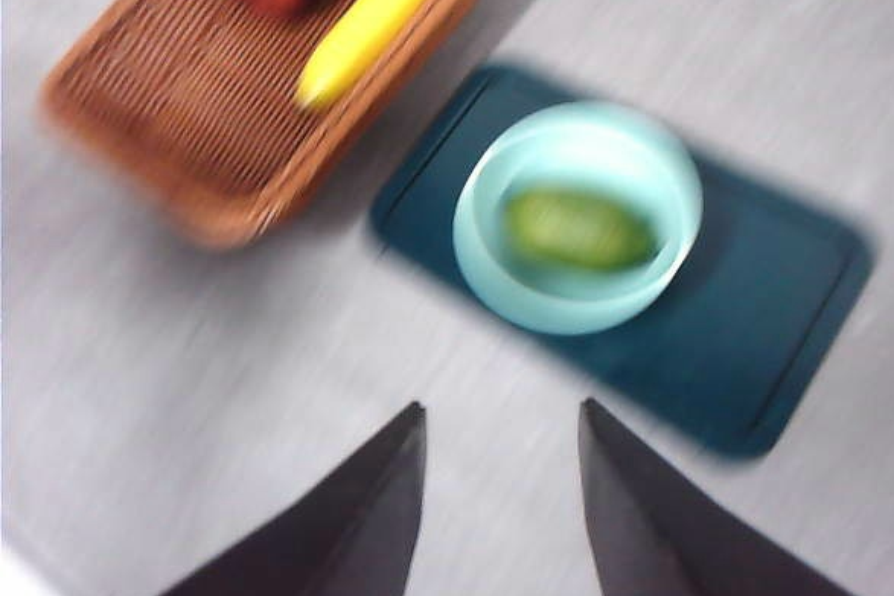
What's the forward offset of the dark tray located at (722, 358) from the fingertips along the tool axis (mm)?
Approx. 222 mm.
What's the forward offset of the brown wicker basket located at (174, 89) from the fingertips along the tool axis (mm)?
Approx. 379 mm.
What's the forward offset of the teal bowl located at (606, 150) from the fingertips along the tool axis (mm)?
Approx. 272 mm.
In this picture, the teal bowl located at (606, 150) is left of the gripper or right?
Right.
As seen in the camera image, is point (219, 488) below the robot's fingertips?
Yes.
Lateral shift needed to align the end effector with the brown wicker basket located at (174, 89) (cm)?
Left by 22.3 cm.
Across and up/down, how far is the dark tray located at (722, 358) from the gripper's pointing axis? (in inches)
Right by 4.7 in; down by 4.4 in.
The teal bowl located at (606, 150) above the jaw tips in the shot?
Yes.
